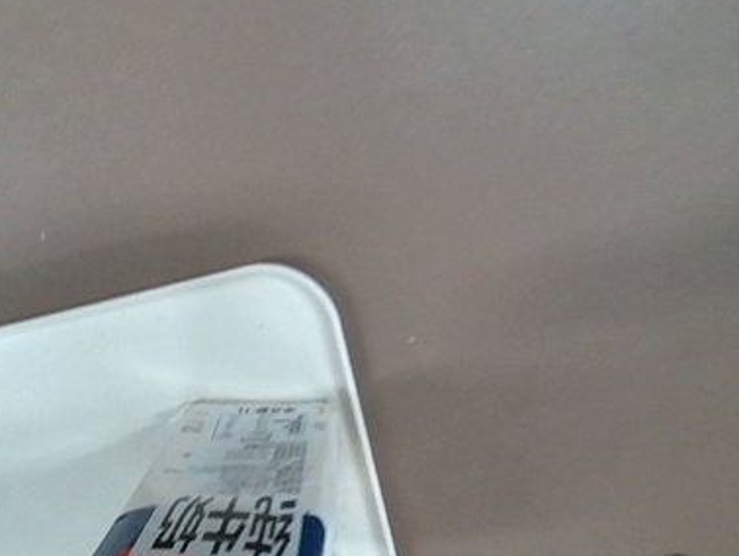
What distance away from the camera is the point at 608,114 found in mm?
332

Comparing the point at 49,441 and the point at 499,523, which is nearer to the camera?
the point at 49,441

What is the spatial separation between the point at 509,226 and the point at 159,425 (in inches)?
7.24

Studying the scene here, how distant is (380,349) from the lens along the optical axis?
0.35 meters

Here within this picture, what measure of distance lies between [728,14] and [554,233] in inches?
4.23

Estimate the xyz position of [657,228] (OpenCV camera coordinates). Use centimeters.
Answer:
(12.5, -2.1, 34.4)

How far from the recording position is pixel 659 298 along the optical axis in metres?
0.35

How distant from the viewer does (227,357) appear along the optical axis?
0.34 m

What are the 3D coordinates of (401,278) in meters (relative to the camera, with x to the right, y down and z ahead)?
(0.014, 0.001, 0.345)

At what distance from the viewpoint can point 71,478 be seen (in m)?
0.35

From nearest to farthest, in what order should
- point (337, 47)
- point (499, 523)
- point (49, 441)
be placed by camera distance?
point (337, 47) < point (49, 441) < point (499, 523)

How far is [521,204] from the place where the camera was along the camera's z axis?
339mm

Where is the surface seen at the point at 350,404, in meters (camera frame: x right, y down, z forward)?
(-0.009, 0.058, 0.347)

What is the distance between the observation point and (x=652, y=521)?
37.7cm

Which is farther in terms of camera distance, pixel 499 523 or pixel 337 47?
pixel 499 523

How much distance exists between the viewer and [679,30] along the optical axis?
326 mm

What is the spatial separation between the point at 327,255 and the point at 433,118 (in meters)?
0.07

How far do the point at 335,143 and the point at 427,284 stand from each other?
0.243 feet

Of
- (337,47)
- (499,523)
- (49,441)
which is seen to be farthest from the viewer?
(499,523)

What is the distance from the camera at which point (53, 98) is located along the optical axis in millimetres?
321

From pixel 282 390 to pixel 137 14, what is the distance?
0.17 meters

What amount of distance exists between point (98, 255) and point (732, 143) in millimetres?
278
